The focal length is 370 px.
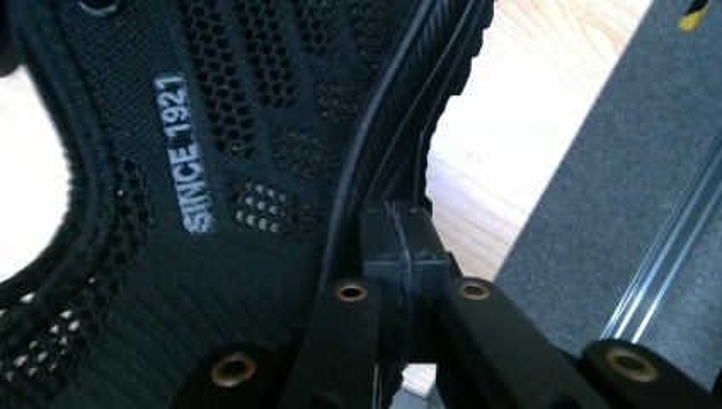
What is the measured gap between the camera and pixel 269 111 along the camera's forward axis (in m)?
0.17

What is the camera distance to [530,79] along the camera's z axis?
0.683 feet

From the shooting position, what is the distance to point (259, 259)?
0.17 metres

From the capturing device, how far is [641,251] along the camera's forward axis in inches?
35.80

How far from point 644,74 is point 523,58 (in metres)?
1.01

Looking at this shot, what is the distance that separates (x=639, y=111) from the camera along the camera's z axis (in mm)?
936

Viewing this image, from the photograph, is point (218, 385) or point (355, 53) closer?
point (218, 385)

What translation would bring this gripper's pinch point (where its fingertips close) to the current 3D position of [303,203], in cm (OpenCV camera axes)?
(-3.4, -0.7, 5.4)

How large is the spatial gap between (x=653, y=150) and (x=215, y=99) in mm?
1111

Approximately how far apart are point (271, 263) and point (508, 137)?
0.469ft

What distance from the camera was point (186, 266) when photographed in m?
0.17

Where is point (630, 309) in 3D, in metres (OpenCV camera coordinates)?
(0.661, 0.257, 0.898)

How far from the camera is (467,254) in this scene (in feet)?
0.65

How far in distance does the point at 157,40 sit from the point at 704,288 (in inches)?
48.73

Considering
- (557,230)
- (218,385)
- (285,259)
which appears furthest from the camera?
(557,230)

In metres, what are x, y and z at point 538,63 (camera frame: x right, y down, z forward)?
(0.101, -0.080, 0.209)

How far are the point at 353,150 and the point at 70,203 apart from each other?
0.497ft

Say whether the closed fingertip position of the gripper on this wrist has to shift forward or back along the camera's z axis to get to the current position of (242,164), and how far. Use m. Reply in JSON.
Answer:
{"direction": "forward", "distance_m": 0.058}

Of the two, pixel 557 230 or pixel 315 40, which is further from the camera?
pixel 557 230

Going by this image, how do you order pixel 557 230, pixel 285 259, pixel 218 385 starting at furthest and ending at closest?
pixel 557 230 > pixel 285 259 > pixel 218 385

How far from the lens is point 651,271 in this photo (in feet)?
2.98

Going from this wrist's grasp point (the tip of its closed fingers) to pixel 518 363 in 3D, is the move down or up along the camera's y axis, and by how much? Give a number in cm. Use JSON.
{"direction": "down", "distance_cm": 1.7}

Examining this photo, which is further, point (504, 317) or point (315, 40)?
point (315, 40)

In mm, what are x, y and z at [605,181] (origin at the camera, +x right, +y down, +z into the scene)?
(610, -56, 916)

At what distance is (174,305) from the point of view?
0.17m

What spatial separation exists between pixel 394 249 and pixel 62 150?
192mm

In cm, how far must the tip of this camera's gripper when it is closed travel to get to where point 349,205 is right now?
1.5
